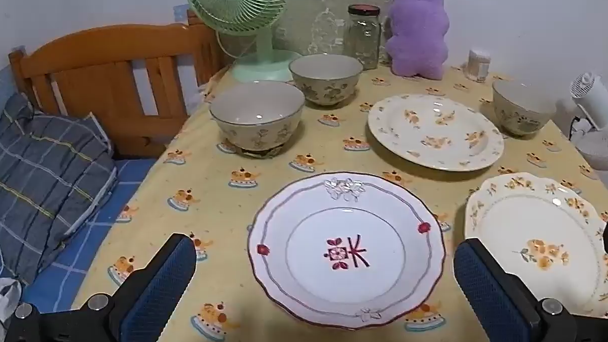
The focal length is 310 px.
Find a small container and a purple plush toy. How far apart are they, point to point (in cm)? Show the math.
Small container: at (364, 30), depth ~ 62.0 cm
Purple plush toy: at (420, 21), depth ~ 60.2 cm
Gap across the image ~ 12.2 cm
Depth gap = 62.0 - 60.2 = 1.8 cm
Straight-line distance = sqrt(gap across the image**2 + depth gap**2) = sqrt(12.2**2 + 1.8**2) = 12.3 cm
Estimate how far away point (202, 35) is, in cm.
69.2
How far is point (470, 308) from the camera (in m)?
0.231
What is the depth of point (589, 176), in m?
0.379
